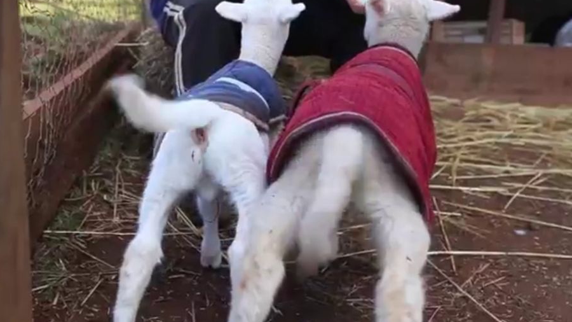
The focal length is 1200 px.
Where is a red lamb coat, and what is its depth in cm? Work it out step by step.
Pixel: (374, 107)
Edges: (295, 101), (432, 124)
Size in pixels = sqrt((432 - 295)^2 + (124 - 101)^2) = 139 px
True size ≈ 25.9 cm
Distance from the camera = focal length * true size / size in pixels = 1200 * 25.9 / 139 = 223.6 cm
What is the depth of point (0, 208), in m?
1.670
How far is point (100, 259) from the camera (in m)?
2.595
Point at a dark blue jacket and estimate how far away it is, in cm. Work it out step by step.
Pixel: (243, 93)
Edges: (194, 86), (284, 105)
Size in pixels = sqrt((284 - 194)^2 + (105 - 86)^2) = 92 px
True size ≈ 18.7 cm
Distance from the camera = focal length * true size / size in pixels = 1200 * 18.7 / 92 = 243.9 cm
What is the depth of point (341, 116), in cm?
216.8
